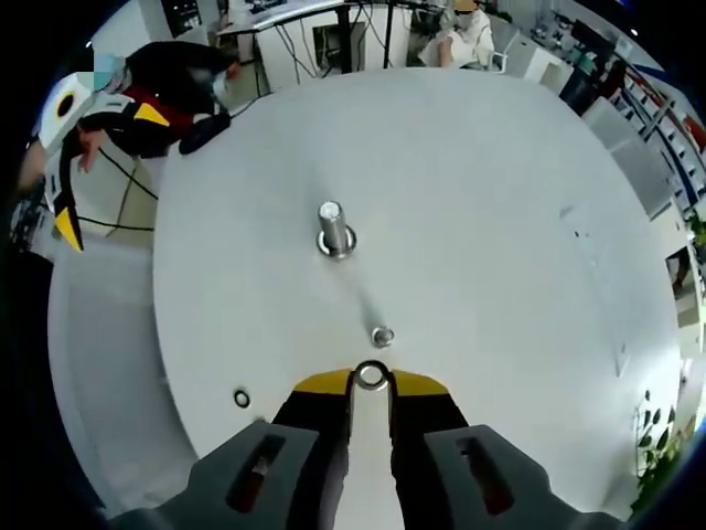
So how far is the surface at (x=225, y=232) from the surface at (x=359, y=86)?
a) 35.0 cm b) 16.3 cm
a

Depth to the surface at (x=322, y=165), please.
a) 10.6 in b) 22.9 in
a

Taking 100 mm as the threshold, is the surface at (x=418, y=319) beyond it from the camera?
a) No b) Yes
b

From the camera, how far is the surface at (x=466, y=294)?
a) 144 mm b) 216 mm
b

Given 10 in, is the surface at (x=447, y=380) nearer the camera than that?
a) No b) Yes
b

